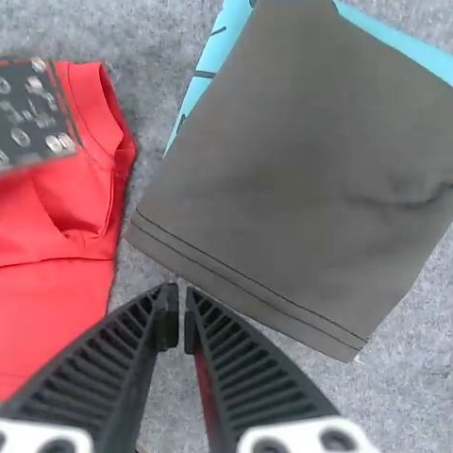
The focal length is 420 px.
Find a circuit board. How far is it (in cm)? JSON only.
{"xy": [1, 114], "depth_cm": 15.1}
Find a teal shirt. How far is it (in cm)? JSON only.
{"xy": [223, 37], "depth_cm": 24.6}
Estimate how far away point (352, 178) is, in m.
0.24
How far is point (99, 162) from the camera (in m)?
0.24
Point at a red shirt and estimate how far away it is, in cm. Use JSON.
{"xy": [10, 274], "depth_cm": 26.2}
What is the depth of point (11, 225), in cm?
24.4
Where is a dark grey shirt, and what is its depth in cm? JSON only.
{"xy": [311, 178], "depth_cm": 24.1}
